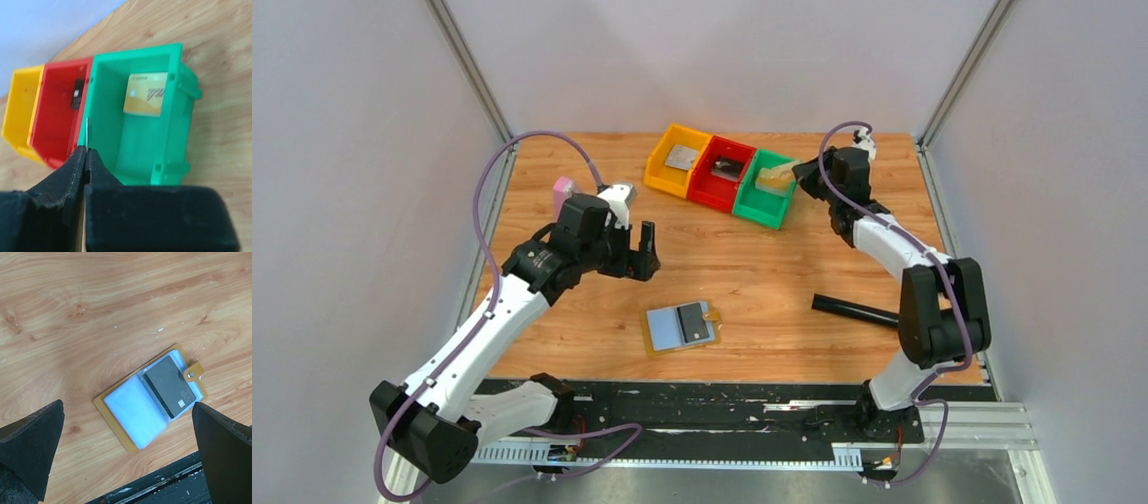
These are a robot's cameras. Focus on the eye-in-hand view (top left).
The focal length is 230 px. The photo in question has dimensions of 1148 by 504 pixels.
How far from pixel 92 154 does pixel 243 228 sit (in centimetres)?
19.9

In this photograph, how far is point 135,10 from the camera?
1.226 ft

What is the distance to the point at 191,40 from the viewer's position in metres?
0.308

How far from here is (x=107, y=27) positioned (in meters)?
0.406

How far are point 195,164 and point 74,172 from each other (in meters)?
0.212

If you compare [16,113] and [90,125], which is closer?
[90,125]

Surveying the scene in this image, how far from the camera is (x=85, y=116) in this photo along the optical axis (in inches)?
11.39

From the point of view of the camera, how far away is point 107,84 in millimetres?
306

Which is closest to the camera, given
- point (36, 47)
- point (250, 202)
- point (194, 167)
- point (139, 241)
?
point (139, 241)

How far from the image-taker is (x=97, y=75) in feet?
0.956

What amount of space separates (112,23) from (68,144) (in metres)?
0.233

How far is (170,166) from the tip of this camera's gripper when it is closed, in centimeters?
11.6

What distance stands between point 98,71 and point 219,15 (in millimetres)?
162

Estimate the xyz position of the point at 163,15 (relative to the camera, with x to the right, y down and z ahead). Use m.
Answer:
(0.054, -0.163, 0.339)

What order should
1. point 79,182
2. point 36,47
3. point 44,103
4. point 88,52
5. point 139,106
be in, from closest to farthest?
point 79,182 < point 139,106 < point 44,103 < point 88,52 < point 36,47

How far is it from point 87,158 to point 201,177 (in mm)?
191

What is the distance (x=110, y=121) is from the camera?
32.2 cm

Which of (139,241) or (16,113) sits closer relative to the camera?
(139,241)

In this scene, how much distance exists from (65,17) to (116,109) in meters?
0.212

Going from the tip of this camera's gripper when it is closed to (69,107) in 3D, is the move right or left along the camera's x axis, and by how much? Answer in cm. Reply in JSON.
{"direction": "left", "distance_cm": 7.9}

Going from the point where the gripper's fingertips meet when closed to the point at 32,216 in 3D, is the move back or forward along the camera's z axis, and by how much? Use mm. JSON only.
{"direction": "back", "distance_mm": 110}

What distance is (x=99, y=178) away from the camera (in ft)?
0.303

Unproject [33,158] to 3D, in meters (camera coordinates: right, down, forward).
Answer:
(-0.184, 0.065, 0.430)

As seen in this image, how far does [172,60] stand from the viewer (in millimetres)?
230

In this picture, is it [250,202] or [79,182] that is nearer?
[79,182]

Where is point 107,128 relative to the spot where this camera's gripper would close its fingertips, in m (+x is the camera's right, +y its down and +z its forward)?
(-0.001, -0.014, 0.171)

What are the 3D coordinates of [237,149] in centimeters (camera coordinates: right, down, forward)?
(11.8, 2.5, 25.7)
